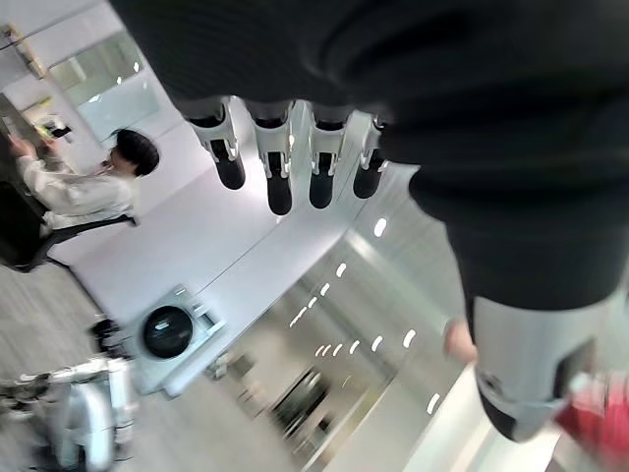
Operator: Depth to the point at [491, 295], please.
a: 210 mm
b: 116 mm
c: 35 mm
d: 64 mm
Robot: d: 64 mm
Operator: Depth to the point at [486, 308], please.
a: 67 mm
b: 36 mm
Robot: a: 67 mm
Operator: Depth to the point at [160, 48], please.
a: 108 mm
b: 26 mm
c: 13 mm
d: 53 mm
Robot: d: 53 mm
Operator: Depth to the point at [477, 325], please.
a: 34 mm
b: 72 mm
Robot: b: 72 mm
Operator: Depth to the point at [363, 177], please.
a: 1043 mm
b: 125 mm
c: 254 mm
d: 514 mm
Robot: b: 125 mm
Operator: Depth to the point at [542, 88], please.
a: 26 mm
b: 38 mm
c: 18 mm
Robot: b: 38 mm
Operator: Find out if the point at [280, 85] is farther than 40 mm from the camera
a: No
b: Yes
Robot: b: Yes
